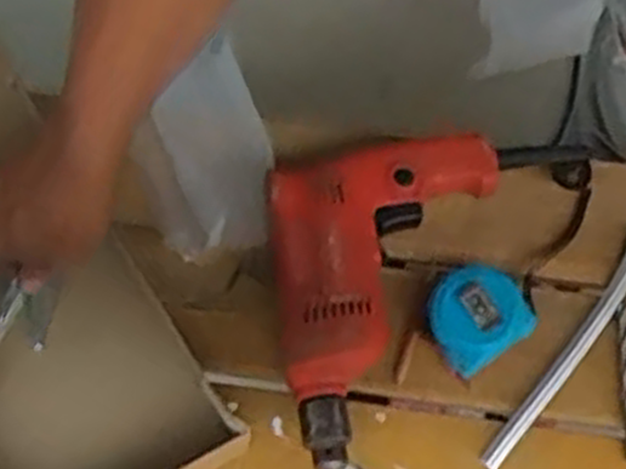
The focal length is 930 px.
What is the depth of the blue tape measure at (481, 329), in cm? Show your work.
Opposite edges: (433, 342), (518, 281)
Actual size ≈ 7.2 cm
Apparent size = √((518 - 433)² + (342 - 281)²) = 105 px
Depth = focal length · actual size / apparent size = 930 · 7.2 / 105 = 63.8 cm
